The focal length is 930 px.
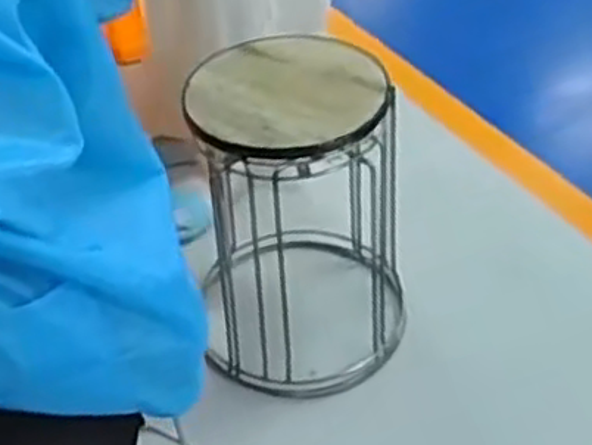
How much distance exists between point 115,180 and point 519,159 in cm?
135.4

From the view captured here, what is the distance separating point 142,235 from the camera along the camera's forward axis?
0.806m

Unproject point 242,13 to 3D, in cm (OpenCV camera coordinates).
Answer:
(-8.9, -34.3, 154.5)

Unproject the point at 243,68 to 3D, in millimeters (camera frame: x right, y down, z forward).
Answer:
(-82, -239, 1455)

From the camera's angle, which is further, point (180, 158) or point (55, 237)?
point (180, 158)

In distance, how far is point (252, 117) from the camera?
128.6 cm

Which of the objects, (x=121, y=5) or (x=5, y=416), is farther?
(x=121, y=5)

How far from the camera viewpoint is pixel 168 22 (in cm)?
167.4

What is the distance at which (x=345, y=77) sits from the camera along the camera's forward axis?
4.579 ft

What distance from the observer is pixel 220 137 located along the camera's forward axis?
4.054ft

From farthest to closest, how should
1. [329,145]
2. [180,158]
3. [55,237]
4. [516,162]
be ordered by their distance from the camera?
[516,162], [180,158], [329,145], [55,237]

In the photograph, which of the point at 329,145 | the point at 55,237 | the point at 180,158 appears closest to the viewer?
the point at 55,237

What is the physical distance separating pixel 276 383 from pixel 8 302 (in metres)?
0.814

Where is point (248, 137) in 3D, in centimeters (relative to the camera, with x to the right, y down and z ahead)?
(-6.4, -11.1, 123.3)

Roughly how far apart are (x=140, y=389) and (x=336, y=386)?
0.772 meters

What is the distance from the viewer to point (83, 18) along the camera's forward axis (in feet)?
2.377

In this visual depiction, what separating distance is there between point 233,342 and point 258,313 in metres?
0.088

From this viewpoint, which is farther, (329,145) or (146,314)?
(329,145)

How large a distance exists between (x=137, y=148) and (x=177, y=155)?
34.30 inches

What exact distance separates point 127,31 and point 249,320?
3.414 ft

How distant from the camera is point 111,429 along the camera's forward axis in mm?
860

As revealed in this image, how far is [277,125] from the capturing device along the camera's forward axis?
1.271 metres

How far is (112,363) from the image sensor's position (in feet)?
2.713
